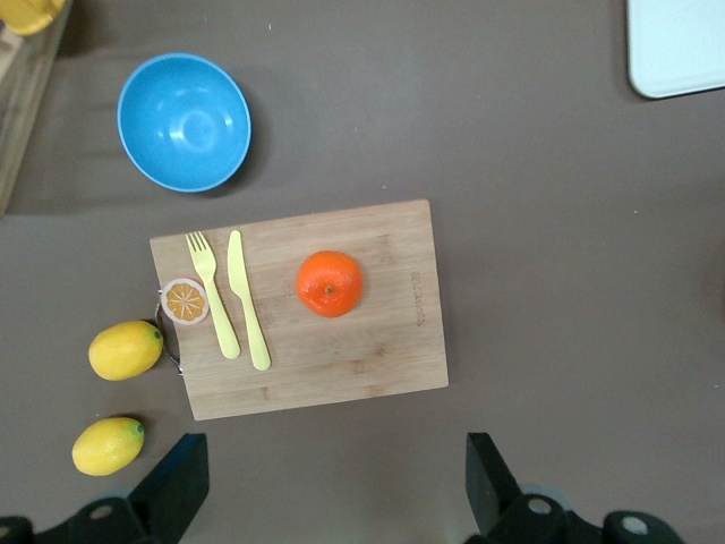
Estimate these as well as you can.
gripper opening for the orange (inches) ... 2.9
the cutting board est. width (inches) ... 12.8
